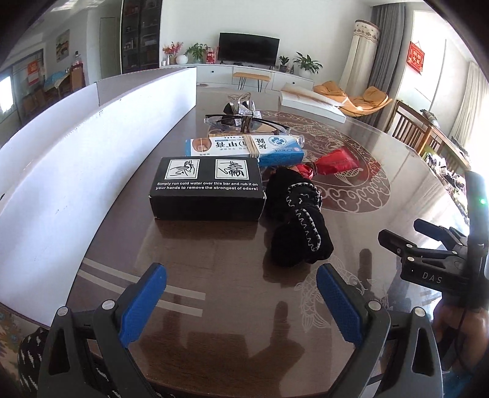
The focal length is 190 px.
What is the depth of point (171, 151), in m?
0.257
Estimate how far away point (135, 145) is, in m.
0.202
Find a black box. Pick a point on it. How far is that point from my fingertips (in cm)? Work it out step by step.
Where the fingertips would meet: pixel (238, 261), depth ≈ 13.1 cm
Black box: pixel (197, 187), depth ≈ 15.9 cm
Ahead = object depth − fingertip depth = 15.9 − 13.1 = 2.8 cm
Right of the fingertips ≈ -3.5 cm
Down from the fingertips ≈ -5.7 cm
Distance = √(ahead² + right² + down²) = √(2.8² + (-3.5)² + (-5.7)²) = 7.3 cm
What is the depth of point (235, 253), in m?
0.162
